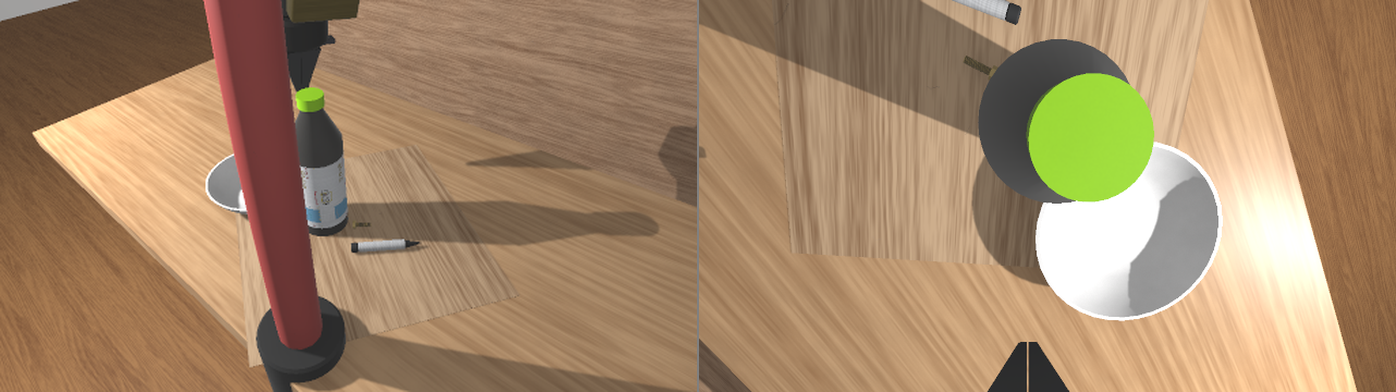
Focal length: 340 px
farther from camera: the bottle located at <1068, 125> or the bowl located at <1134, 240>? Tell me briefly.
The bowl is more distant.
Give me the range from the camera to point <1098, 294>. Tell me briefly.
Estimated at 11.1 inches.
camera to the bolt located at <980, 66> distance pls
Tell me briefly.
9.4 inches or so.
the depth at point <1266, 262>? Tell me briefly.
I'd say 12.3 inches.
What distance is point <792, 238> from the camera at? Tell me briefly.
The depth is 10.4 inches.
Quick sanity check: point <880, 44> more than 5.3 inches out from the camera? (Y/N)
Y
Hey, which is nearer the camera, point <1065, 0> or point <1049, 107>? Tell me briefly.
Looks like point <1049, 107>.
